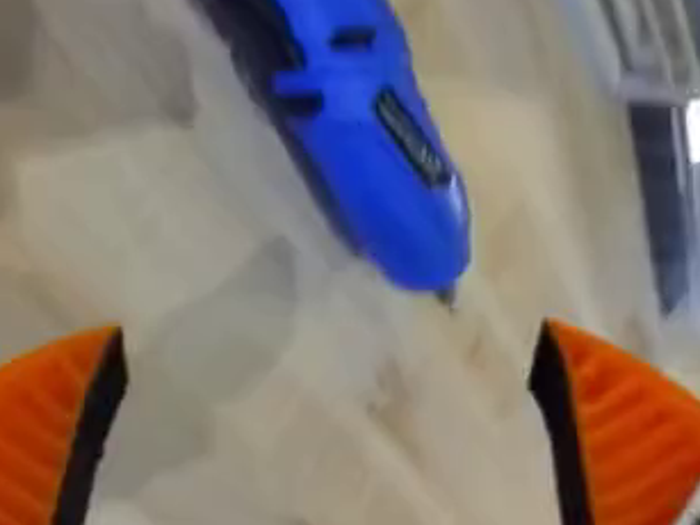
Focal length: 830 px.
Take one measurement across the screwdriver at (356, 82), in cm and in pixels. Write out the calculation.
Actual size ≈ 5.3 cm
Opposite edges: (270, 120), (408, 60)
Apparent size = √((408 - 270)² + (120 - 60)²) = 150 px
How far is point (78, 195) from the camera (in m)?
0.245
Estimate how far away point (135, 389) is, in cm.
27.9
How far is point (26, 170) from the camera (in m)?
0.232
